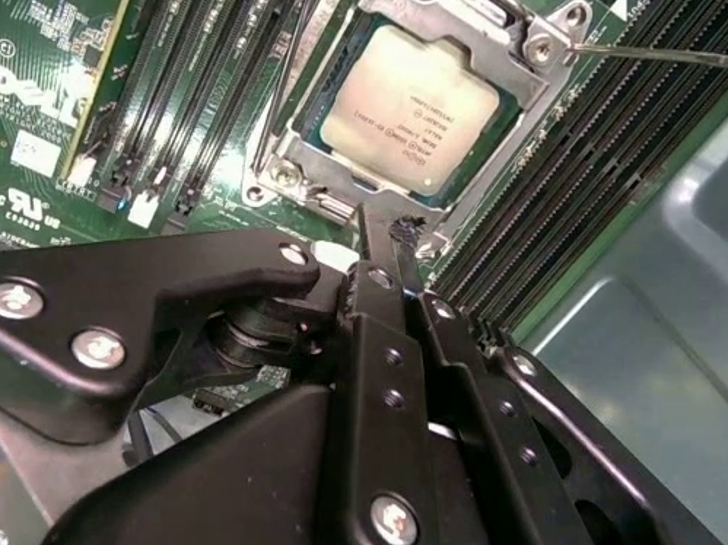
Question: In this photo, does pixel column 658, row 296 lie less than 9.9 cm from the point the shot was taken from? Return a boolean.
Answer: False

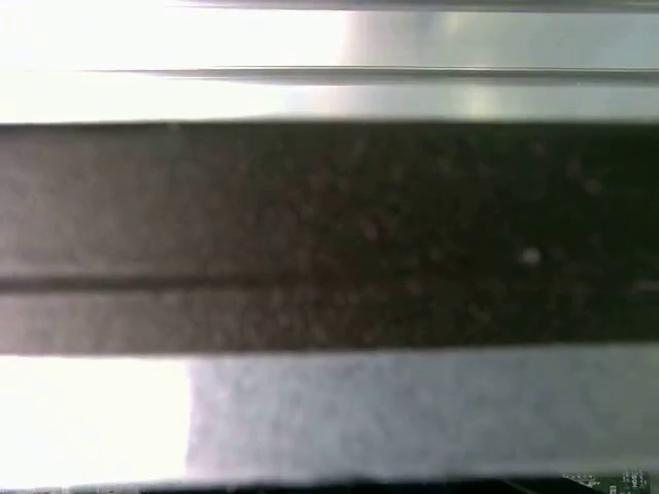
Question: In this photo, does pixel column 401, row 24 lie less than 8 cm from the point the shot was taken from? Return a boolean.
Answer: False

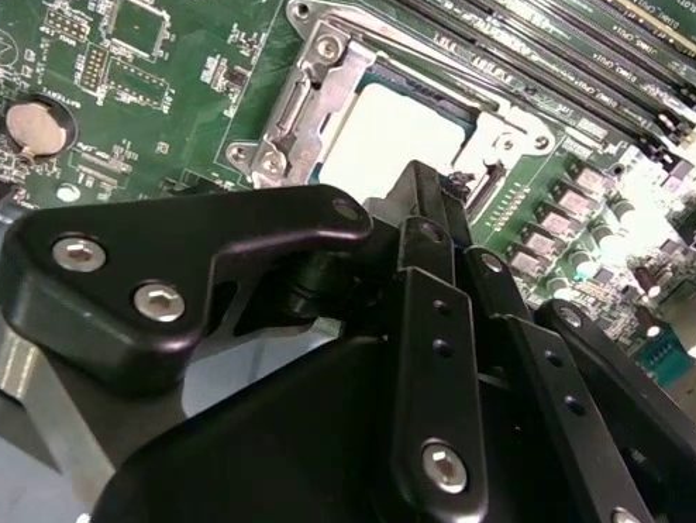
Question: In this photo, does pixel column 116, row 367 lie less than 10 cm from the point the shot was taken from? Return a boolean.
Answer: True

